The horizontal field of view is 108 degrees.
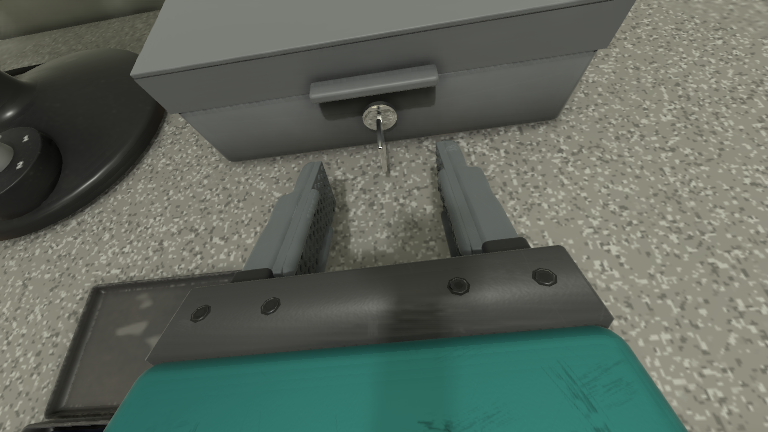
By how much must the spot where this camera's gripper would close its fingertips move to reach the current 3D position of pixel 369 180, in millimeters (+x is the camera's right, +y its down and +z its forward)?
(-9, -3, 45)

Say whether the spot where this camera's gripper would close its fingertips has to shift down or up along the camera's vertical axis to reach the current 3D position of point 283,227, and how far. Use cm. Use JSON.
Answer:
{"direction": "down", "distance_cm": 2.7}

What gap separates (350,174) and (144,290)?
152 mm

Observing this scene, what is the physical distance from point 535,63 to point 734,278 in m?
0.151

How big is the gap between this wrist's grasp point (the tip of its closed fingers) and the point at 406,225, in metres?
0.042

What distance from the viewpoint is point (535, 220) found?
0.170 meters

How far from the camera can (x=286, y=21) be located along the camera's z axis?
0.149 meters

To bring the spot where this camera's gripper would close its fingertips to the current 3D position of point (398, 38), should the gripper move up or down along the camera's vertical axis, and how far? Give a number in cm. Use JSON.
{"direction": "up", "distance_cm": 6.5}

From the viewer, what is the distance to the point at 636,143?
7.20 inches

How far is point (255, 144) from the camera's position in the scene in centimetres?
20.0

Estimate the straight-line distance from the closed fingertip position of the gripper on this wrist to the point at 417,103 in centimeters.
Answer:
5.7

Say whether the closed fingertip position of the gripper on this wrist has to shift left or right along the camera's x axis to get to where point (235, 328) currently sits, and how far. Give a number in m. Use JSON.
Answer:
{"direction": "left", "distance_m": 0.032}

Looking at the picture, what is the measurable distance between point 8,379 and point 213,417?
0.789 feet

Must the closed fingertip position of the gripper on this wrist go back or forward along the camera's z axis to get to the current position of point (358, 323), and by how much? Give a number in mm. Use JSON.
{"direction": "back", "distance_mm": 94}

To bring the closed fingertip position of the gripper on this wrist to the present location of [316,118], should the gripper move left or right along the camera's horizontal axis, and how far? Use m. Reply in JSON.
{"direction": "left", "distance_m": 0.042}

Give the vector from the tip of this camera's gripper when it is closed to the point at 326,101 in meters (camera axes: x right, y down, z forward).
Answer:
(-0.031, -0.041, 0.003)

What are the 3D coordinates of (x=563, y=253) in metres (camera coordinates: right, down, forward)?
(0.040, 0.008, 0.063)

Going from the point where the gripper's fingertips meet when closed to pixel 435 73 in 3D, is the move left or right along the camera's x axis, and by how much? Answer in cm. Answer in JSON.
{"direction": "right", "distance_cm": 2.8}

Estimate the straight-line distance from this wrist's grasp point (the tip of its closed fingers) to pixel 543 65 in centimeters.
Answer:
10.8

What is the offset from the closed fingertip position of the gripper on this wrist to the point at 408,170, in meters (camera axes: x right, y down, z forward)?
(0.018, -0.009, 0.044)
